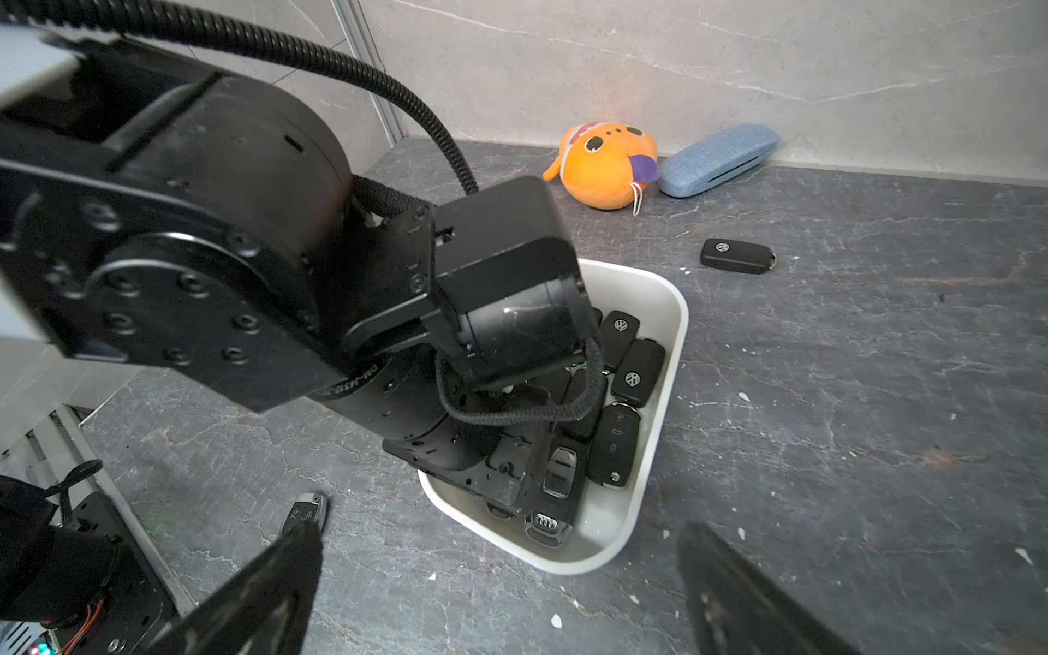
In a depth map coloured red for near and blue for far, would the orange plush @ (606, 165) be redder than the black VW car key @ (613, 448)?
No.
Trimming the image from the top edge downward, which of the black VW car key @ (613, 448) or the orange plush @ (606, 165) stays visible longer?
The black VW car key.
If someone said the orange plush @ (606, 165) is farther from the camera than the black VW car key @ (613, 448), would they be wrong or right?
Right.
